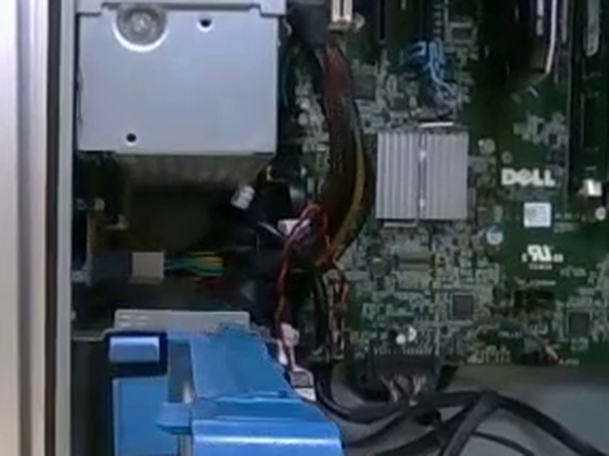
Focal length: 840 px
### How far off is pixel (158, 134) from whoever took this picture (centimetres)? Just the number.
26.1

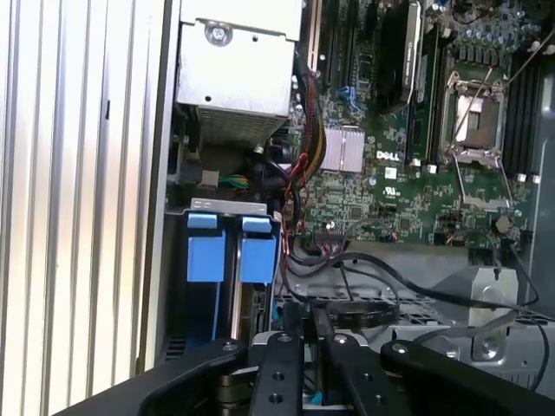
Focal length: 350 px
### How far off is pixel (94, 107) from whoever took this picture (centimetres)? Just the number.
32.4

